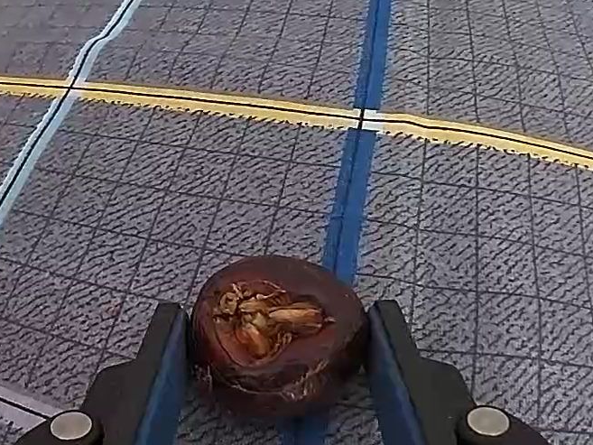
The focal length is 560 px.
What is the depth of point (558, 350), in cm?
11.7
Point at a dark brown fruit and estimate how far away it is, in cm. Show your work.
Position in the image: (278, 328)
Edge pixels: (191, 336), (365, 336)
Apparent span = 365 - 191 = 174 px
Actual span ≈ 3.5 cm
Distance = focal length × actual span / apparent span = 560 × 3.5 / 174 = 11.3 cm
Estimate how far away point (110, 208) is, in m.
0.15
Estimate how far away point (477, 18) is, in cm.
20.4
